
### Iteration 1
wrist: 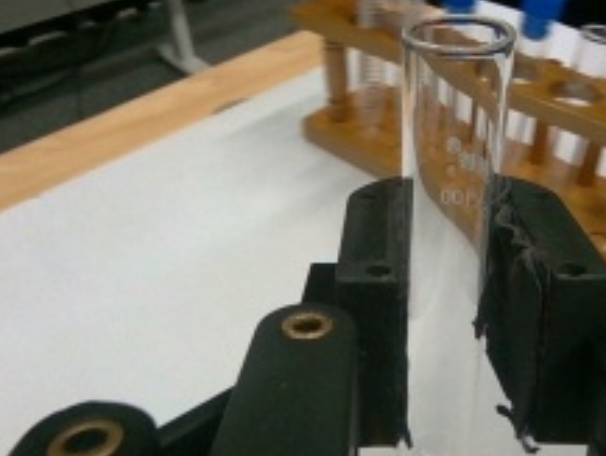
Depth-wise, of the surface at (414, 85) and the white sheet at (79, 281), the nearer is the surface at (414, 85).
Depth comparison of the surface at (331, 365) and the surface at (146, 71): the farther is the surface at (146, 71).
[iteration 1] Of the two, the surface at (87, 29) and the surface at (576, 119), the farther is the surface at (87, 29).
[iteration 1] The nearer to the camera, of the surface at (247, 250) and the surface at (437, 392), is the surface at (437, 392).

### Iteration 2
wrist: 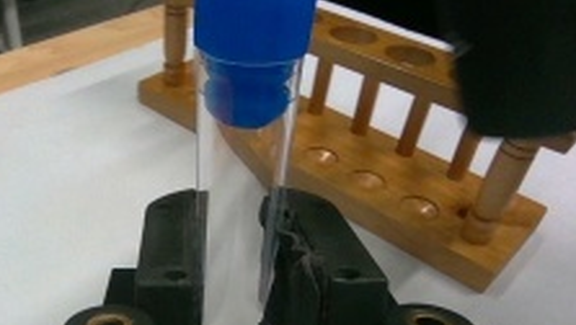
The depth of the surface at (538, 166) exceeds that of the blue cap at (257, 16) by 31.2 cm.
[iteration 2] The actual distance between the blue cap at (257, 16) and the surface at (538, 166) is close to 34.8 cm.
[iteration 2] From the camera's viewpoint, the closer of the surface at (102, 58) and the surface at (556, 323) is the surface at (556, 323).
